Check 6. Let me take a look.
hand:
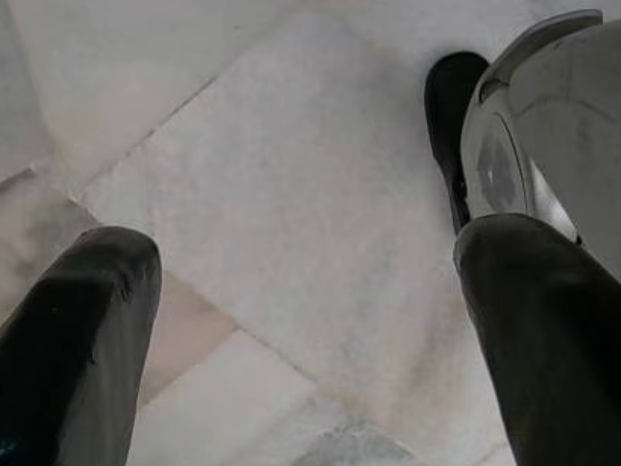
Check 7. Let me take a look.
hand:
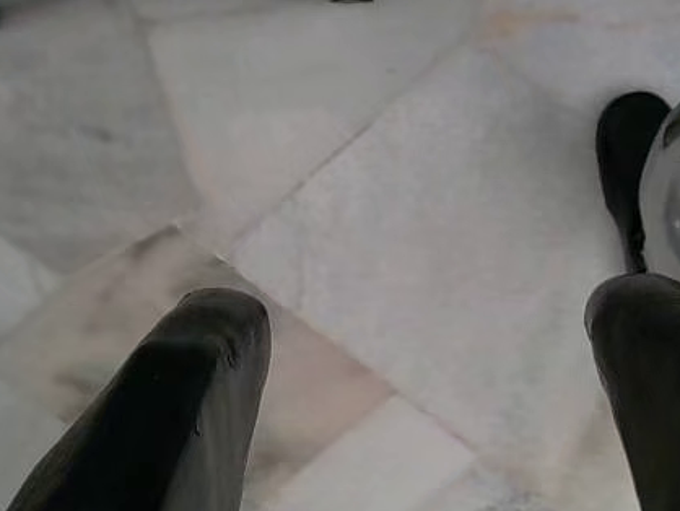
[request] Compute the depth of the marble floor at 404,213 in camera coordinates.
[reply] 63.8 cm
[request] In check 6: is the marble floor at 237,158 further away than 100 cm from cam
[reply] No
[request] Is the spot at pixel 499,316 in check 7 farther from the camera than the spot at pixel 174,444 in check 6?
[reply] No
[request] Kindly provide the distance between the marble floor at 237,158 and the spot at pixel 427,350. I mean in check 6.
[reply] 28.3 cm
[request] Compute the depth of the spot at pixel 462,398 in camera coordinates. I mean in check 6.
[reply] 67.3 cm
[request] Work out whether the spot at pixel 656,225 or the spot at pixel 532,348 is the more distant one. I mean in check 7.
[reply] The spot at pixel 532,348
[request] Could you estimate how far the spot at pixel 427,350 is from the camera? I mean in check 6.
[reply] 66.3 cm
